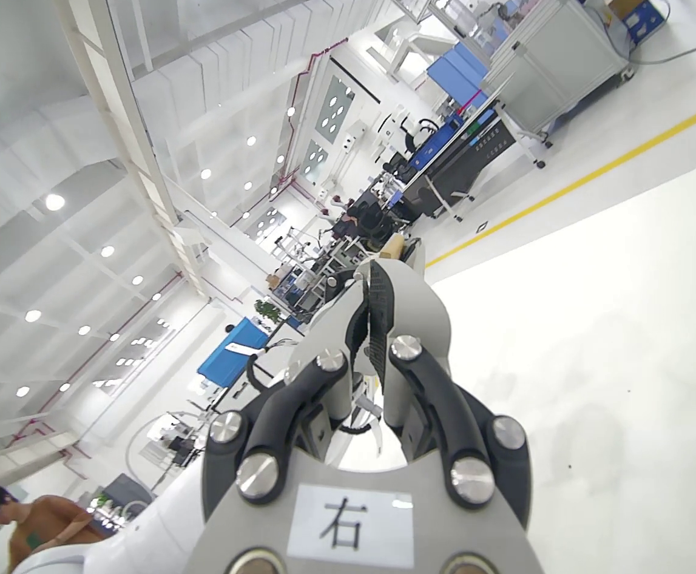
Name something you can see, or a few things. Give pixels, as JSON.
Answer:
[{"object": "key ring", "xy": [368, 412]}, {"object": "padlock", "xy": [392, 247]}]

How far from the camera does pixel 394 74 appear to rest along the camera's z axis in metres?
4.907

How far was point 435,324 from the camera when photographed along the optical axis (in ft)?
0.314

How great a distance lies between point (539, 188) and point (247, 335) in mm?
2475

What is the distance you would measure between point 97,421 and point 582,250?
7013 millimetres

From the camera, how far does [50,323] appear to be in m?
3.805

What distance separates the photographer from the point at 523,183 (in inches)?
95.51

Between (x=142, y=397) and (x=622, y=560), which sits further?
(x=142, y=397)

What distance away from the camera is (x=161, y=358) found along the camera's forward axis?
18.121 ft

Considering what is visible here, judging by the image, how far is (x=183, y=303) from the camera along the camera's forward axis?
19.630 feet

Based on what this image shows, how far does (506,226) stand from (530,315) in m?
2.134

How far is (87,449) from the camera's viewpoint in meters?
4.737

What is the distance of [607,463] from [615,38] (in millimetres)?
3336

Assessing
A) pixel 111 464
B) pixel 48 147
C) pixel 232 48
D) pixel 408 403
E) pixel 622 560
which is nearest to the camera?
pixel 408 403

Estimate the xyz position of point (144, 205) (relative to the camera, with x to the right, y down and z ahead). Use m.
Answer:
(-3.015, -1.212, 4.152)

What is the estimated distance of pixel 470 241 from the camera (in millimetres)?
2608

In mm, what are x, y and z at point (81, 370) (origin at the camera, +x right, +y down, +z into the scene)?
(-4871, 1521, 5034)

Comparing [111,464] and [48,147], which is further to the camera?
[111,464]
